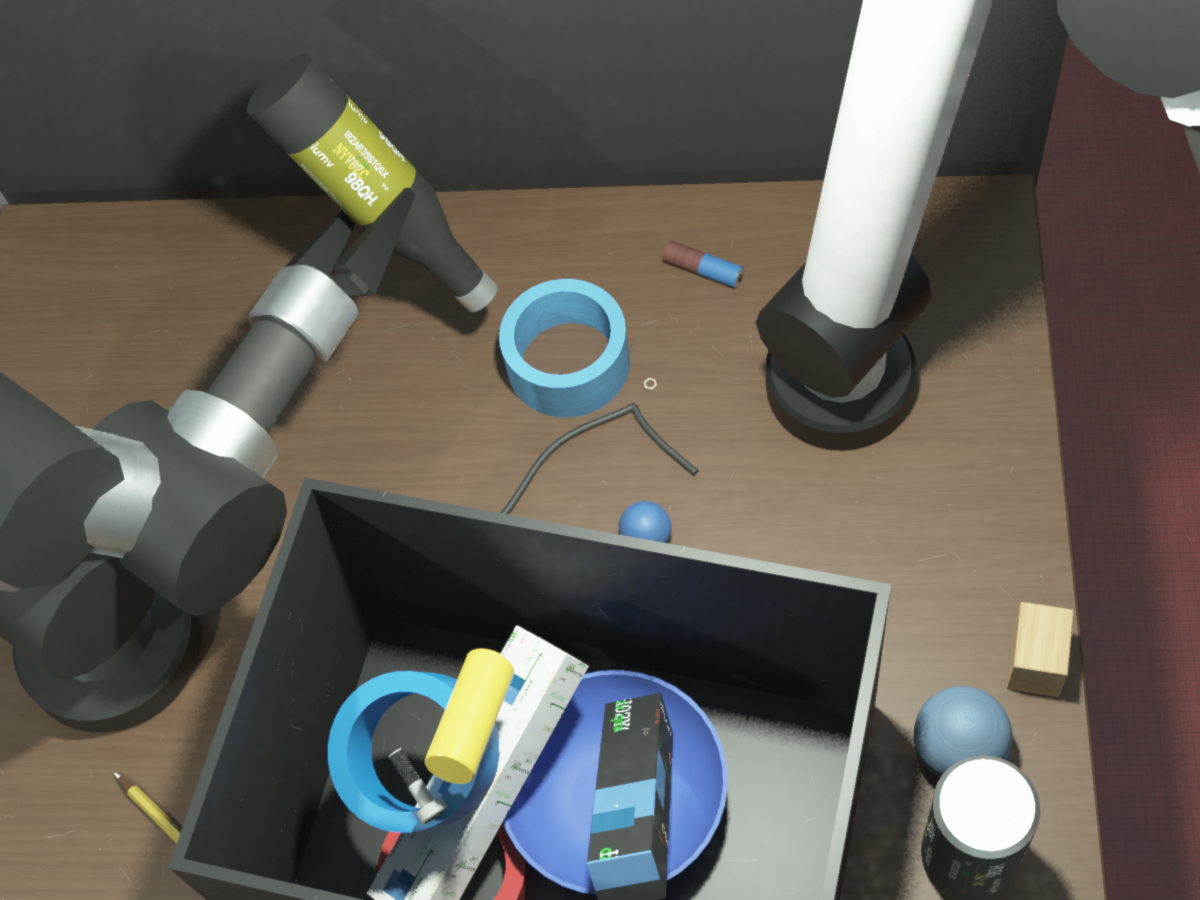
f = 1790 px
Query: Distance of the bolt at (418, 789) relative to pixel (660, 722), in m?
Result: Roughly 0.19 m.
Query: Distance of pixel (437, 496) relative to the block at (1040, 649), in m?
Result: Roughly 0.47 m.
Query: Distance of the ball at (961, 728) relative to pixel (599, 76), in m?
Result: Roughly 0.58 m.
Query: Distance of pixel (1099, 790) relative to pixel (1031, 824), in m?
Result: Roughly 0.86 m.
Query: Distance of pixel (1101, 542) relative to pixel (779, 73), in m?
Result: Roughly 0.87 m.
Query: Tell me how far into the scene the ball at (961, 728) sits, measured from the camera. In m, please.
Result: Maybe 1.20 m.
Query: Where along the depth axis is the bolt at (418, 789), counting from the camera, in m?
Result: 1.12 m, roughly.
